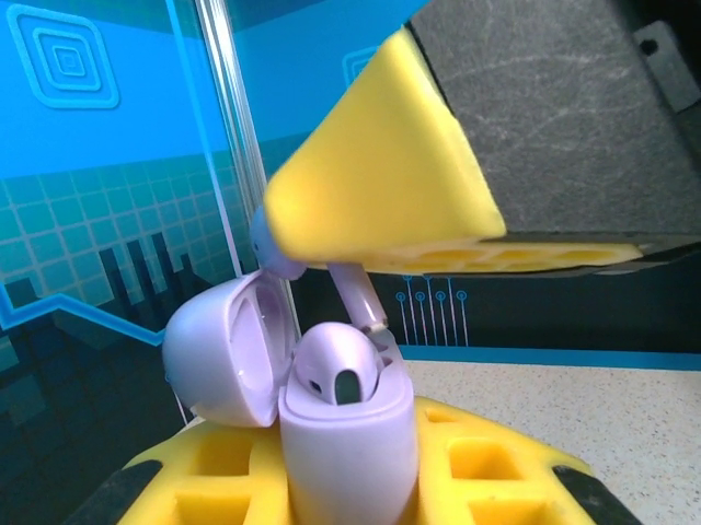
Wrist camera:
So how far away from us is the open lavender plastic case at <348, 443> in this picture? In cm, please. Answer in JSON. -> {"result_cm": 6.6}
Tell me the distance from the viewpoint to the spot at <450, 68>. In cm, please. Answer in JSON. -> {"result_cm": 6.1}
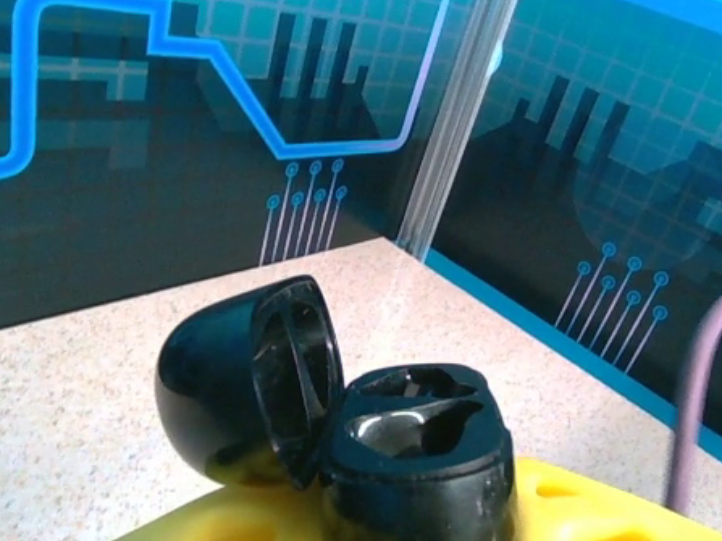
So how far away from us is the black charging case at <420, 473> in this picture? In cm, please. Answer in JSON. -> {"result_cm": 6.2}
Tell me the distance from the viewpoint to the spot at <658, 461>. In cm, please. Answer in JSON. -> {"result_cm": 63.8}
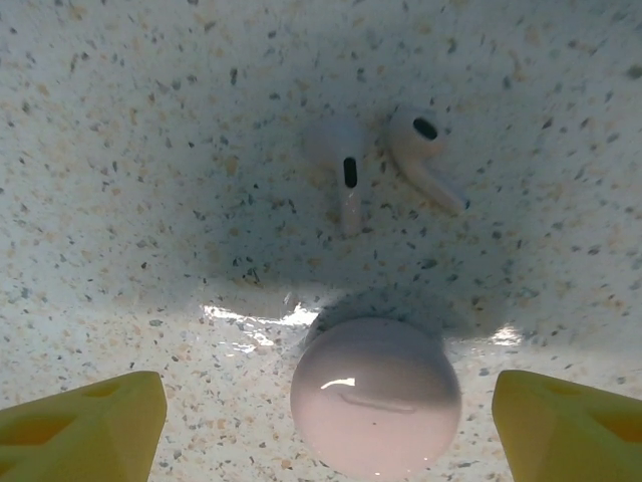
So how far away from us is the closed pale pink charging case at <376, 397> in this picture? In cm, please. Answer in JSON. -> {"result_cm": 10.8}
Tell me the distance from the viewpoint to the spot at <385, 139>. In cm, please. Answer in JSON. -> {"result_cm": 10.8}
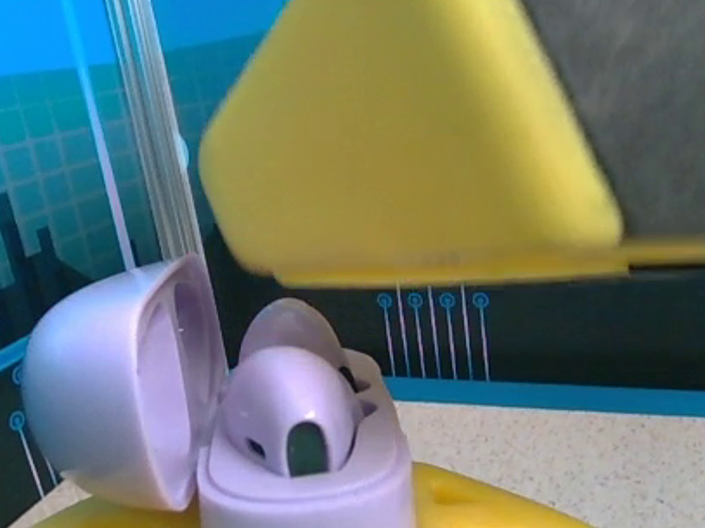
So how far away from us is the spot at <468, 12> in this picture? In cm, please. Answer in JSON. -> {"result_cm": 4.7}
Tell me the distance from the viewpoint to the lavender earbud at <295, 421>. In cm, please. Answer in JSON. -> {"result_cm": 5.8}
